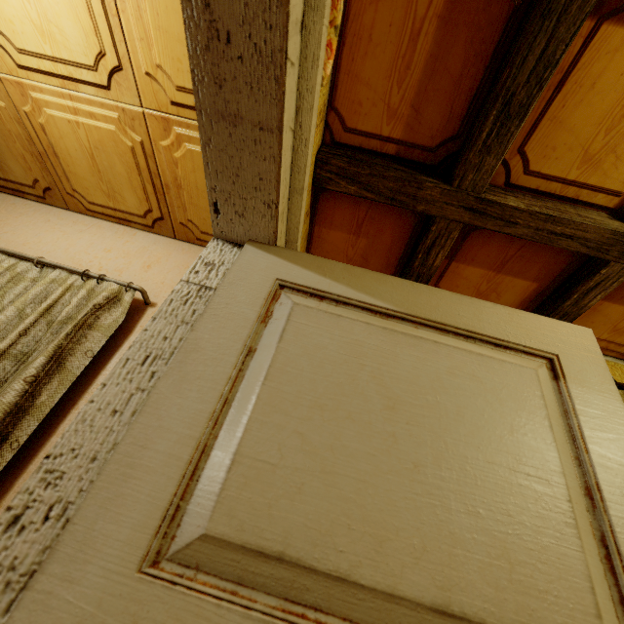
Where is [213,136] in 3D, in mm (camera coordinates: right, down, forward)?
(-255, -451, 803)

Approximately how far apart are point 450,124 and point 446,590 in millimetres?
1555

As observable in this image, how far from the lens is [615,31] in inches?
40.8

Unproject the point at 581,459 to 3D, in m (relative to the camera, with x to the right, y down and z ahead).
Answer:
(0.61, 0.34, 0.71)

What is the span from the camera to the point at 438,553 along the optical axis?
0.55 meters

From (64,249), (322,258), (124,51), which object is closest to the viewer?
(322,258)

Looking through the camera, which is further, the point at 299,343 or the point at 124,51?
the point at 124,51

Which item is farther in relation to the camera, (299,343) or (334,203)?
(334,203)

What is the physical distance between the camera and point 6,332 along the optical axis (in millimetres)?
1539

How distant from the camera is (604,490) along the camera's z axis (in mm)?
657

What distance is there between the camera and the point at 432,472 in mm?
636

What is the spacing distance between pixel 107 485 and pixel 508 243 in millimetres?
1920

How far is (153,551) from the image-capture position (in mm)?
511

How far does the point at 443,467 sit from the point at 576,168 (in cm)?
146

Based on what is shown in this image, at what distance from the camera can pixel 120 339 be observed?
169 cm

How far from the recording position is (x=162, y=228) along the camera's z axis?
220 centimetres

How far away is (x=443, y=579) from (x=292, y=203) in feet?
3.25

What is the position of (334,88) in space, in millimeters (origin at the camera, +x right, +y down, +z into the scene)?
(99, -964, 1344)

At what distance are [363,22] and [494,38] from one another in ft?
1.57

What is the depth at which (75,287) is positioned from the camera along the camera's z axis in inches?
68.6

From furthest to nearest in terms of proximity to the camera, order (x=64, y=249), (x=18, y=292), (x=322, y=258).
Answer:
(x=64, y=249), (x=18, y=292), (x=322, y=258)

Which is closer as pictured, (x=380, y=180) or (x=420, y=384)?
(x=420, y=384)

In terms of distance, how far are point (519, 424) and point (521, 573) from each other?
11.5 inches
